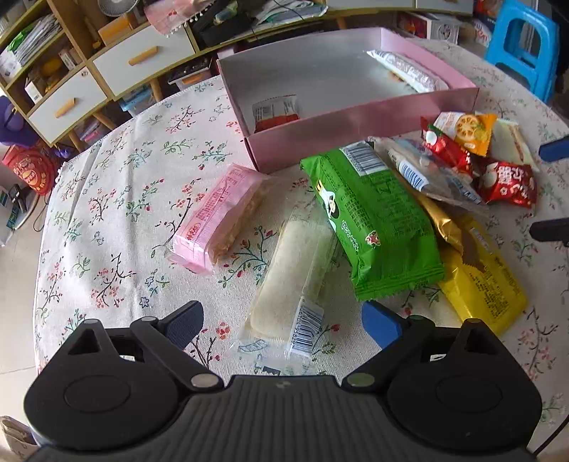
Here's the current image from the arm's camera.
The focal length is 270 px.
If you measured from the camera, would the small red-and-white packet at (276,114) or the green packet at (370,220) be closer? -> The green packet is closer.
How long is it, the pink wafer pack? -> Somewhere around 3.5 in.
Which is closer: the pink wafer pack, the long silvery bar? -> The pink wafer pack is nearer the lens.
